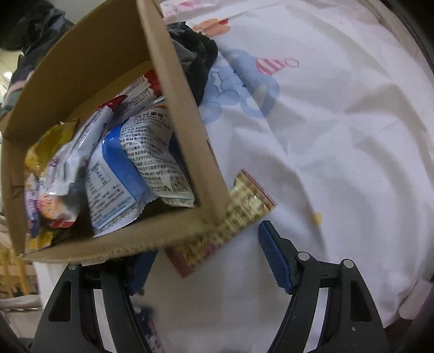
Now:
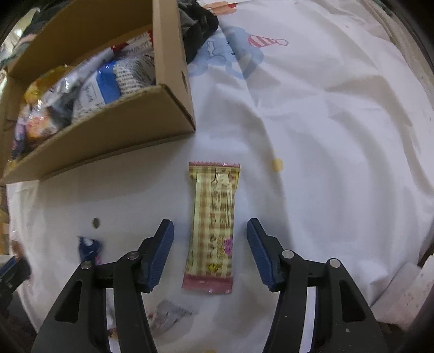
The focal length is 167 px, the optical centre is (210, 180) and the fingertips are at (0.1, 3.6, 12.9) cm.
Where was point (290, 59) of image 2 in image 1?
[306, 84]
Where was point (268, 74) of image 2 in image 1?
[289, 109]
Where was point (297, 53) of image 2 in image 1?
[311, 74]
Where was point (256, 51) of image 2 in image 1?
[269, 80]
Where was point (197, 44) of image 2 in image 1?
[203, 82]
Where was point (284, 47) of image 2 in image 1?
[296, 69]
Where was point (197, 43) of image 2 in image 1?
[203, 81]
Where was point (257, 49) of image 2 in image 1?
[270, 77]
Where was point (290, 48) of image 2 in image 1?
[303, 69]
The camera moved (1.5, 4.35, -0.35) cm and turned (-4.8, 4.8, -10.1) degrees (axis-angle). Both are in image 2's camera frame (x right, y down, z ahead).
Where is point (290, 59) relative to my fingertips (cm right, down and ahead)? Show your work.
In image 1: (306, 84)
Lens distortion: too large to triangulate
Depth ≈ 13.6 cm
Right of the camera ≈ 9.1 cm
Down from the camera ≈ -13.7 cm
Offset = (right, down, depth) − fingertips = (9.1, -13.7, 13.6) − (0.1, 3.6, 12.9) = (9.0, -17.3, 0.7) cm
Between the fingers? no
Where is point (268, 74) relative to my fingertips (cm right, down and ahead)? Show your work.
In image 1: (289, 109)
Lens distortion: too large to triangulate
Depth ≈ 13.8 cm
Right of the camera ≈ 5.9 cm
Down from the camera ≈ -10.8 cm
Offset = (right, down, depth) − fingertips = (5.9, -10.8, 13.8) − (0.1, 3.6, 12.9) = (5.8, -14.4, 0.9) cm
Between the fingers? no
